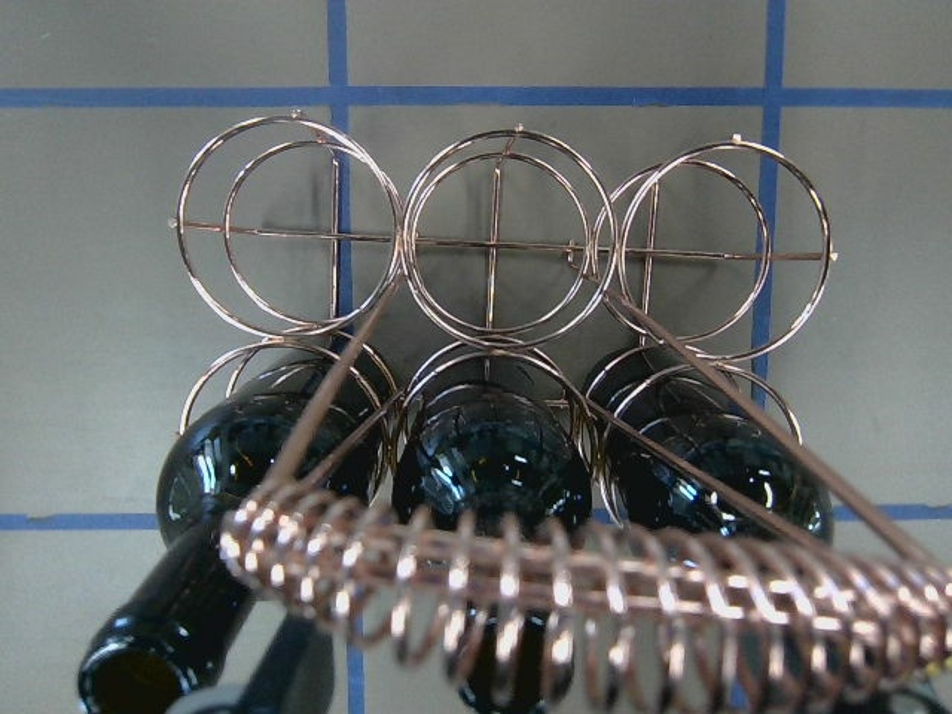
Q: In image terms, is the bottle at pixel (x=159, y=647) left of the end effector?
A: Yes
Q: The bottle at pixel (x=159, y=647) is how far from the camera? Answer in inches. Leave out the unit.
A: 6
